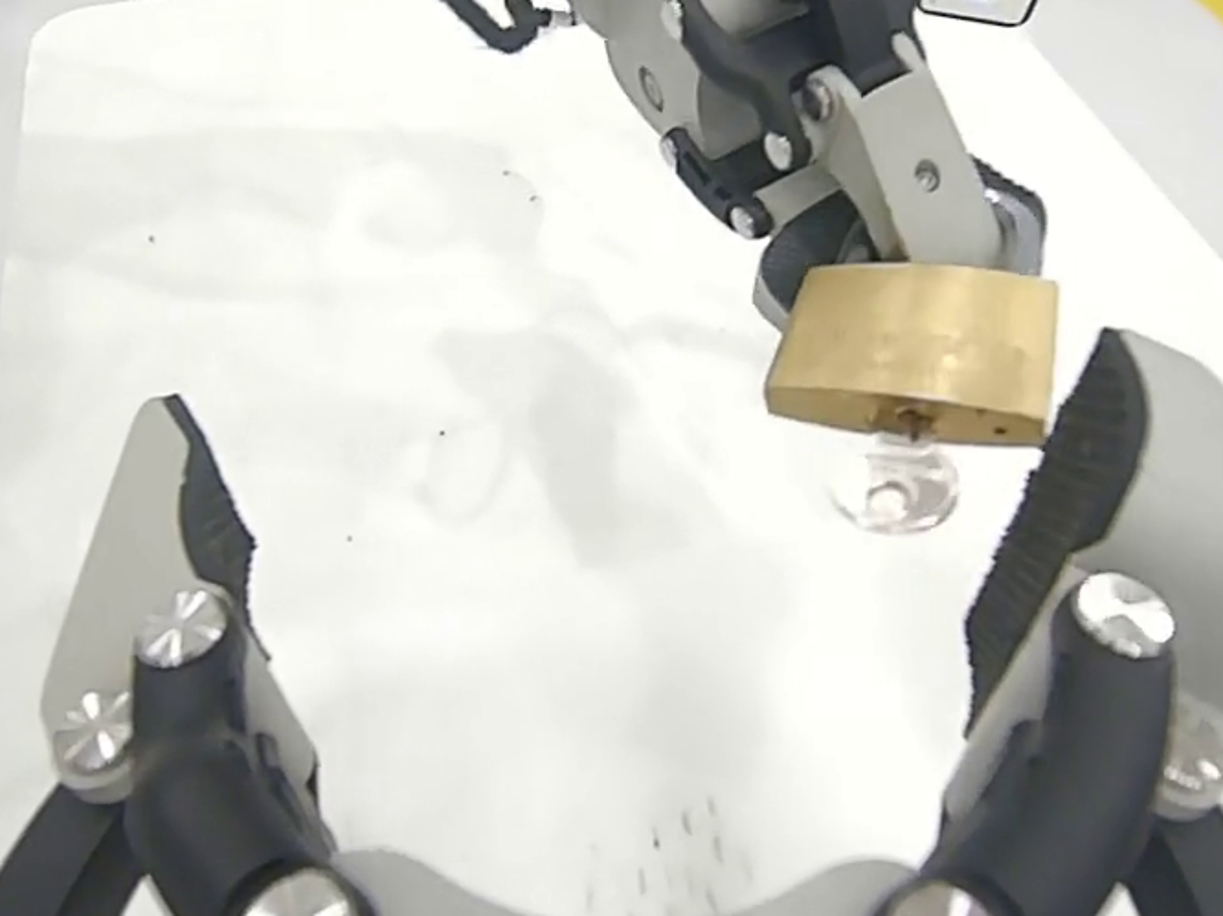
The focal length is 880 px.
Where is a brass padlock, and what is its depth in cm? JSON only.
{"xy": [884, 349], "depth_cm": 15.3}
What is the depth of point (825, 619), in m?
0.334
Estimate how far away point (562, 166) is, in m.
0.474
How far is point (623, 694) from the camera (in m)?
0.312
